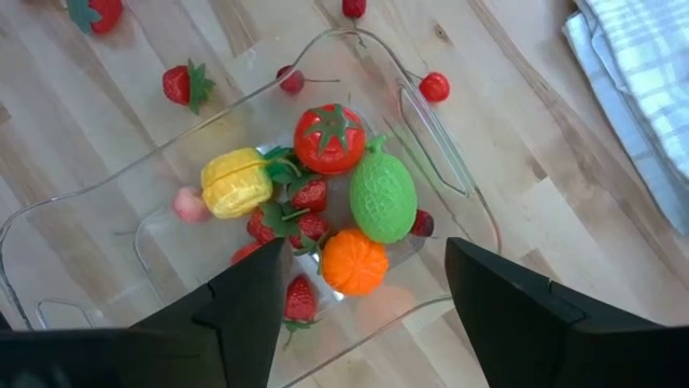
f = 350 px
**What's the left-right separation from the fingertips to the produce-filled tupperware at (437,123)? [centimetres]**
The lateral shift required before the jaws line up with the produce-filled tupperware at (437,123) is 7 centimetres to the right.

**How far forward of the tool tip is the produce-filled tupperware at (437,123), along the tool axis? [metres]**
Ignoring sideways offset, the produce-filled tupperware at (437,123) is ahead of the fingertips along the gripper's axis by 0.21 metres.

